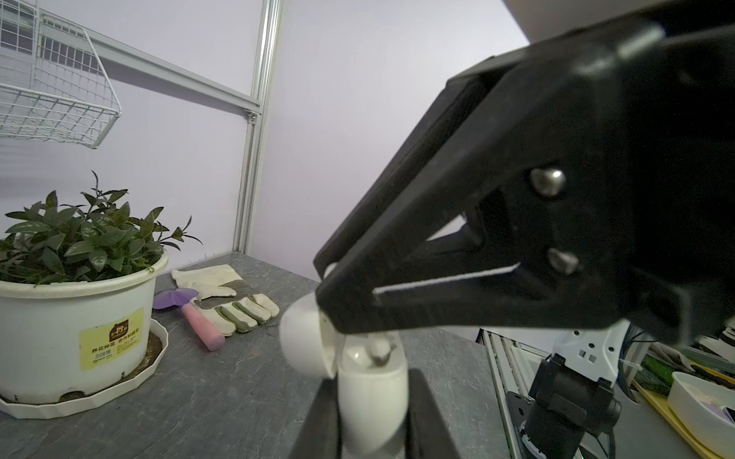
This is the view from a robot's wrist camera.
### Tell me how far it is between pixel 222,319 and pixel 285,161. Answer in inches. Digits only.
18.3

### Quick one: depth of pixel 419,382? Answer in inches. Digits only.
3.3

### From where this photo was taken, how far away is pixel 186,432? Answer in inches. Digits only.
12.1

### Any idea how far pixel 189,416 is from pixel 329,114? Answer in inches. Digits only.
26.2

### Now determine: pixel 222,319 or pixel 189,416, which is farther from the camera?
pixel 222,319

